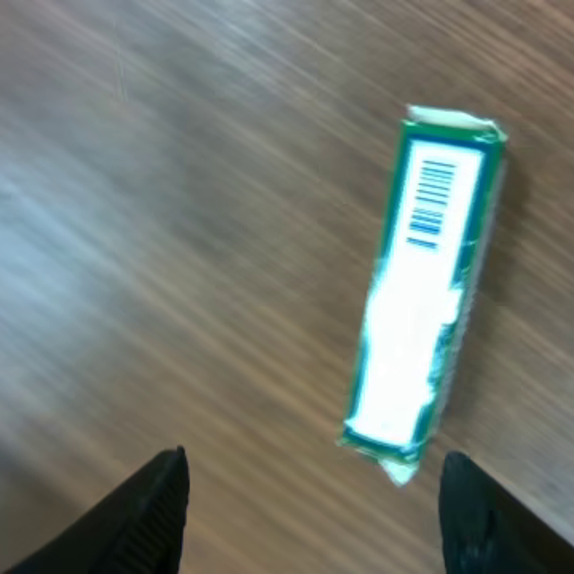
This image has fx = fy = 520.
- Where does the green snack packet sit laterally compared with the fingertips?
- right by 3.3 cm
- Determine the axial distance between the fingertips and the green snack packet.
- 5.5 cm
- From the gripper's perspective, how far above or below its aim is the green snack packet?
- up by 4.6 cm
